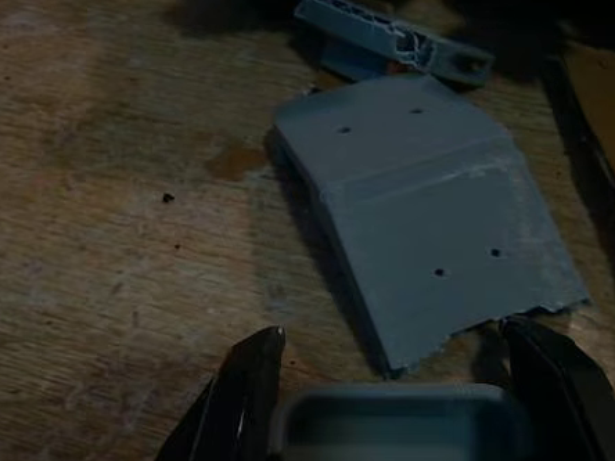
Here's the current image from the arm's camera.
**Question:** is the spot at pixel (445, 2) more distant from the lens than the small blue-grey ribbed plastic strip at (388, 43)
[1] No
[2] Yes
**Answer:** 2

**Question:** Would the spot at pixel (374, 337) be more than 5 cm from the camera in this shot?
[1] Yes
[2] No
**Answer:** 1

